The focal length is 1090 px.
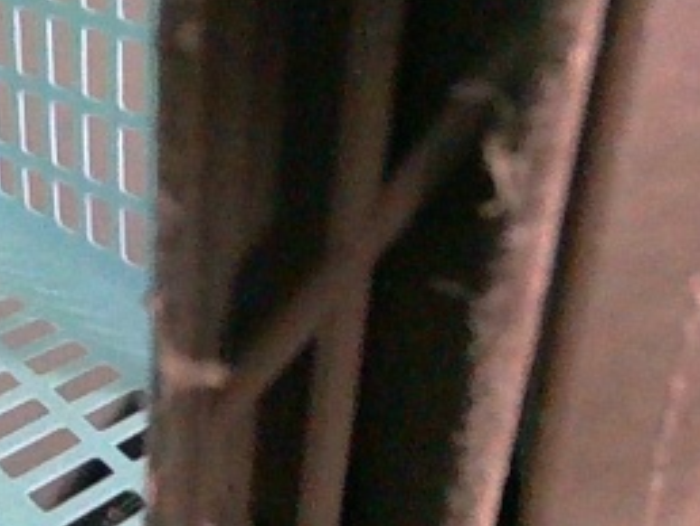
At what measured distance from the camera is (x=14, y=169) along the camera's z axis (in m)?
0.359

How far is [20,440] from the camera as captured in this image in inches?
11.58

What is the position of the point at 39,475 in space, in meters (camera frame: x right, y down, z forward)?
(-0.083, 0.057, 0.285)

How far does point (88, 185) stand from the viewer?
1.124ft

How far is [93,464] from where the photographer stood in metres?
0.289

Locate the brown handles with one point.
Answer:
(221, 117)

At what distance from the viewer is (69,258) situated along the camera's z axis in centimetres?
35.7

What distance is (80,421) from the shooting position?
11.89 inches

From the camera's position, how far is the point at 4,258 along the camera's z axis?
14.08 inches

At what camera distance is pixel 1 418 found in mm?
300
